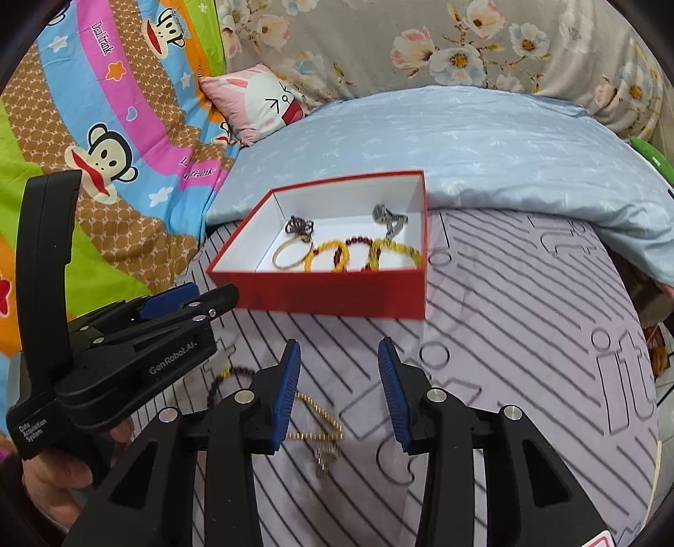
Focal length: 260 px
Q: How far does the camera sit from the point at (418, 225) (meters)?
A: About 0.322 m from the camera.
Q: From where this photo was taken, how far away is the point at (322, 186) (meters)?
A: 0.350 m.
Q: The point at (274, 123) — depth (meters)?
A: 0.803 m or so.
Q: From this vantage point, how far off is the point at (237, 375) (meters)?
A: It's 0.238 m away.
